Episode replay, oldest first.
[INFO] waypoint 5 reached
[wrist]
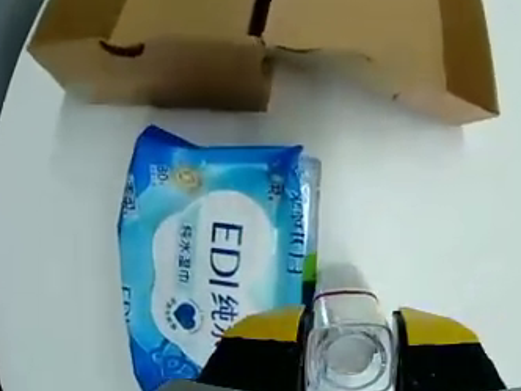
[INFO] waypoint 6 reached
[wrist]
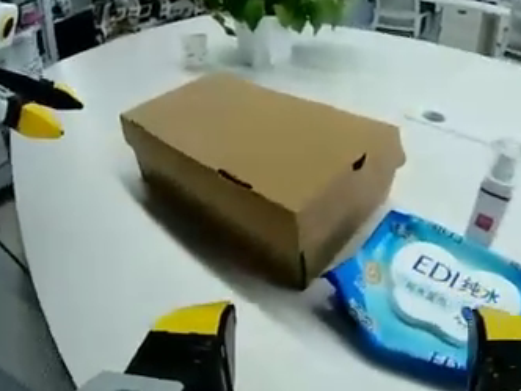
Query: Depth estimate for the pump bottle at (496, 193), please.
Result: The range from the camera to the pump bottle at (496, 193) is 210 mm.
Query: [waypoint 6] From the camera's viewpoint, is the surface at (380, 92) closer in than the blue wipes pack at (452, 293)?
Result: no
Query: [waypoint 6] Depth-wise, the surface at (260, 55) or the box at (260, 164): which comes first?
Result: In the comparison between the surface at (260, 55) and the box at (260, 164), the closer to the camera is the box at (260, 164).
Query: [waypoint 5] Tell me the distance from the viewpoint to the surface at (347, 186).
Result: The distance from the camera to the surface at (347, 186) is 220 mm.
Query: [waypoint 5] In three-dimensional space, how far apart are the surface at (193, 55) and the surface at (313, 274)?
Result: A straight line from the surface at (193, 55) to the surface at (313, 274) would be 148 mm long.
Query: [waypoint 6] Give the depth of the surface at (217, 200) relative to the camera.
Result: The estimated depth of the surface at (217, 200) from the camera is 287 mm.
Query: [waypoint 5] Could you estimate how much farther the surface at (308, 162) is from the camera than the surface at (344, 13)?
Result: The surface at (308, 162) is farther from the camera than the surface at (344, 13) by 54 mm.
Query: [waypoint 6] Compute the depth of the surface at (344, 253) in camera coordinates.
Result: The surface at (344, 253) has a depth from the camera of 299 mm.
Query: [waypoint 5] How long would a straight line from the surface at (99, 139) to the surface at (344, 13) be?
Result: From the surface at (99, 139) to the surface at (344, 13) it is 199 mm.
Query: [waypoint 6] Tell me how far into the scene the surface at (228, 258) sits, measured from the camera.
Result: The camera sees the surface at (228, 258) at a depth of 313 mm.
